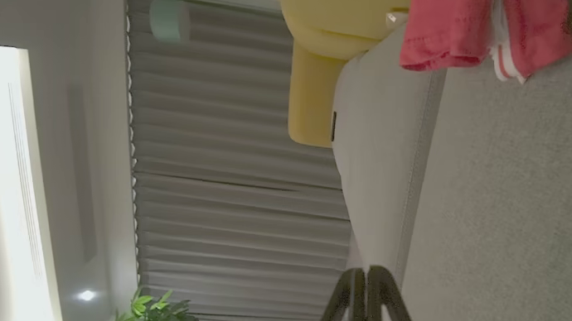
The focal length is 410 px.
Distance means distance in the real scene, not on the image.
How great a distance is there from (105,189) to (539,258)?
4.409m

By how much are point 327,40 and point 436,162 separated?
157.9 centimetres

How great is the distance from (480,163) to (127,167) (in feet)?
13.779

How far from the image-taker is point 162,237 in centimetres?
425.6

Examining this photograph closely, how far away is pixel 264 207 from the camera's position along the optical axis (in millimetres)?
4138

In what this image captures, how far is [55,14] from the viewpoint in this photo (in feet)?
11.699

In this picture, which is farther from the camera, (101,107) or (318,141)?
(101,107)

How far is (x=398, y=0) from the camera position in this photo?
32.95 inches

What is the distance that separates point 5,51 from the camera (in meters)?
2.924

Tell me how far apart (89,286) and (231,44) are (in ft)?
8.495

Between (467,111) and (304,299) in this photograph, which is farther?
(304,299)

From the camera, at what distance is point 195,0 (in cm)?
390.5

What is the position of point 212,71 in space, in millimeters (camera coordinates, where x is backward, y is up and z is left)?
(-3989, 752, 617)

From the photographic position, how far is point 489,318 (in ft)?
0.677

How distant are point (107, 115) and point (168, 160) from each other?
0.616 metres

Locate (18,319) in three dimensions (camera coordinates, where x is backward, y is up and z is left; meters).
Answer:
(-2.965, -1.103, 1.841)

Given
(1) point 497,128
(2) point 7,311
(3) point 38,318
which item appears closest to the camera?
(1) point 497,128

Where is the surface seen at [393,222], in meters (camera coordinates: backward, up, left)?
(-0.677, -0.102, -0.181)

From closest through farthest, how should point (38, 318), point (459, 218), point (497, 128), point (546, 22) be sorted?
point (546, 22)
point (497, 128)
point (459, 218)
point (38, 318)

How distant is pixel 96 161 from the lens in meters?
4.159

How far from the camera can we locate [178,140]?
13.492 feet

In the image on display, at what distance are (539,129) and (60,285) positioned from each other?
409.1 cm
